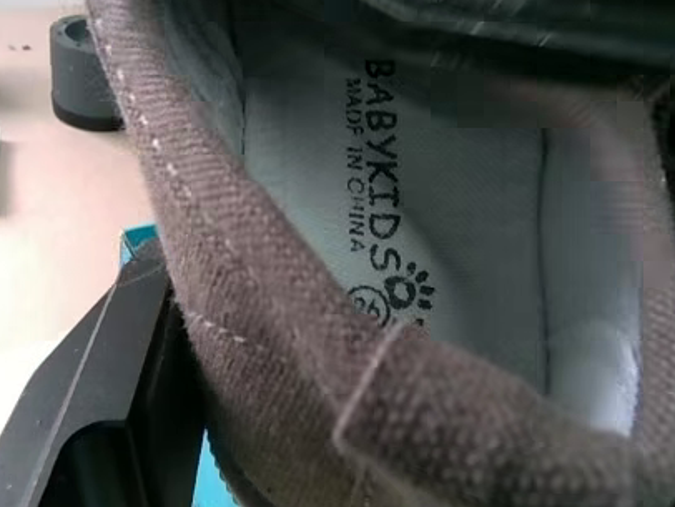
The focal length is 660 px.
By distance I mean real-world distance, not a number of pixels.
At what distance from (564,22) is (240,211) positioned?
35mm

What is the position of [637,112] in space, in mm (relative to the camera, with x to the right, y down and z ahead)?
(34, -16, 74)

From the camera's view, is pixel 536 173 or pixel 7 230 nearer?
pixel 536 173

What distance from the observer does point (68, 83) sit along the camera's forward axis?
344 millimetres

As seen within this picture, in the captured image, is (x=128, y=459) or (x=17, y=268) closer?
(x=128, y=459)

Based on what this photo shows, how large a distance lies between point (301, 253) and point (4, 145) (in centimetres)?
33.3

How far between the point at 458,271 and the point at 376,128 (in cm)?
2.5

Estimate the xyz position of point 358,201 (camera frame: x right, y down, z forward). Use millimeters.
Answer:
(3, -8, 98)

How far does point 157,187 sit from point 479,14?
34 mm

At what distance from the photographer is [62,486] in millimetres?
58

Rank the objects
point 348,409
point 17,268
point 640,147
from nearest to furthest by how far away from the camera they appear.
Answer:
point 348,409 → point 640,147 → point 17,268

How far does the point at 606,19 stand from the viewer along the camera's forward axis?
6.1 cm

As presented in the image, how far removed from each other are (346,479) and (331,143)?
51mm

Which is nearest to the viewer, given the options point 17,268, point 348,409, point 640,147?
point 348,409

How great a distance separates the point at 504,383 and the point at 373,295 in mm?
39

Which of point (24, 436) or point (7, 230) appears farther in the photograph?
point (7, 230)

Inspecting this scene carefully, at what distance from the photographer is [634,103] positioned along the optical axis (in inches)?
2.91

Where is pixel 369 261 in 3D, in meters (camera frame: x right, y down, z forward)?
(0.005, 0.001, 0.096)

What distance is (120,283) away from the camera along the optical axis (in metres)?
0.078

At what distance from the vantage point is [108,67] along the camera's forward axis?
6.2cm

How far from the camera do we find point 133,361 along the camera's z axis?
0.065m

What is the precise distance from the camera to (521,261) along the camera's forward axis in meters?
0.090

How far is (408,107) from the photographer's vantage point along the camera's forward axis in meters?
0.097
